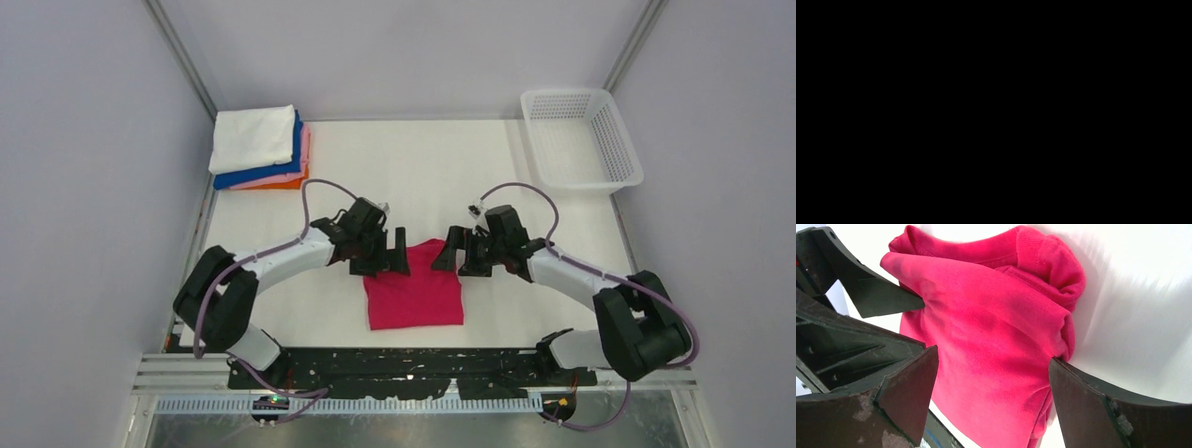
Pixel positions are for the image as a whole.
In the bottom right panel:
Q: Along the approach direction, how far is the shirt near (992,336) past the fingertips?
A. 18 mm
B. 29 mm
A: B
